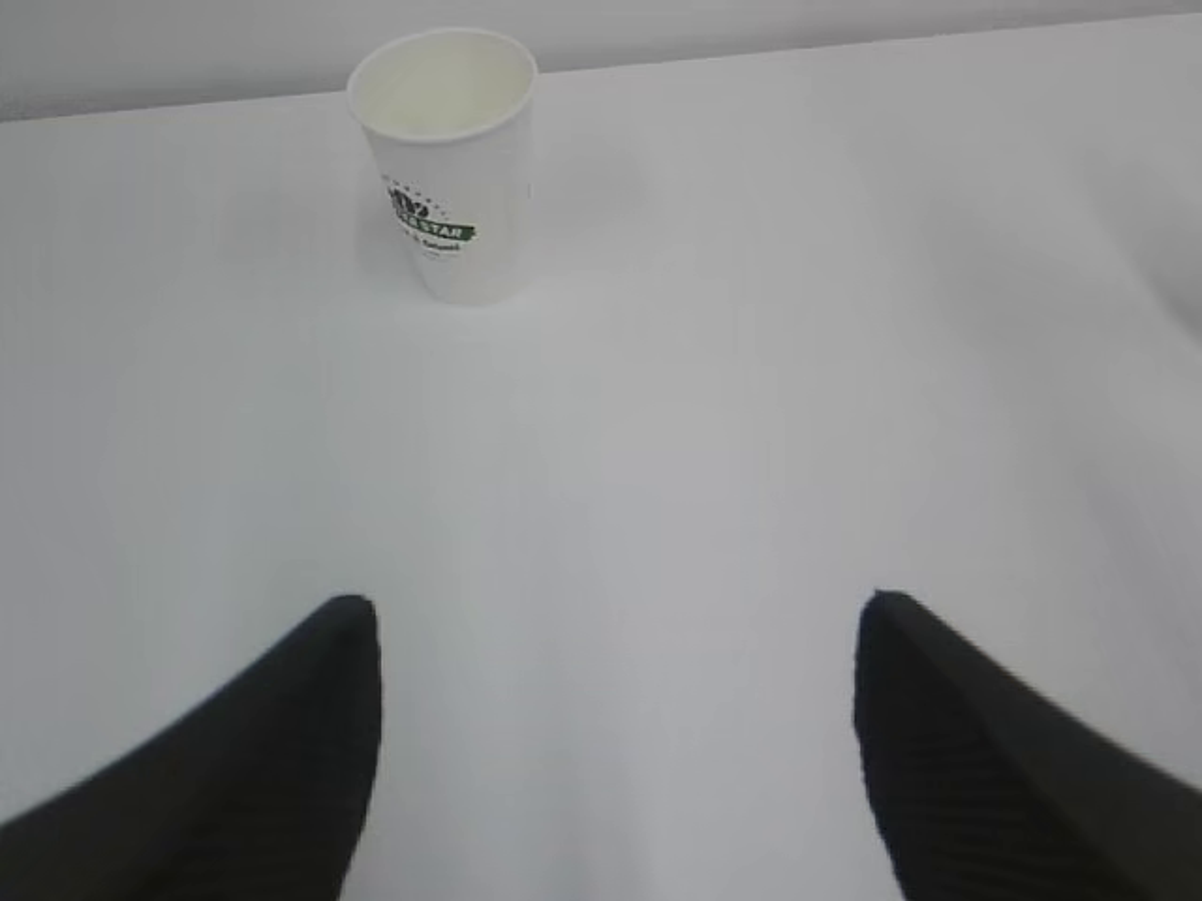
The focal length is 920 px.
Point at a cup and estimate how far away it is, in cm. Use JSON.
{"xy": [440, 98], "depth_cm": 46.9}
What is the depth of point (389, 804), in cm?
33.2
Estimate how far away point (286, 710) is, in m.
0.089
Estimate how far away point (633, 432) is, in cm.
43.8
